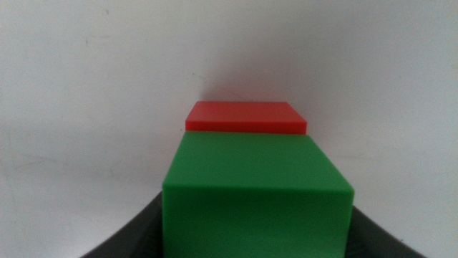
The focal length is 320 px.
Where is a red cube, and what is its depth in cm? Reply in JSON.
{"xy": [246, 117], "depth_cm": 14.3}
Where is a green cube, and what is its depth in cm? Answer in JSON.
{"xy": [258, 193], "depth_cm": 9.0}
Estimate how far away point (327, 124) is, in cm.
17.1
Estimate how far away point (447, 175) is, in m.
0.17
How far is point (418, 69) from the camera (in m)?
0.16
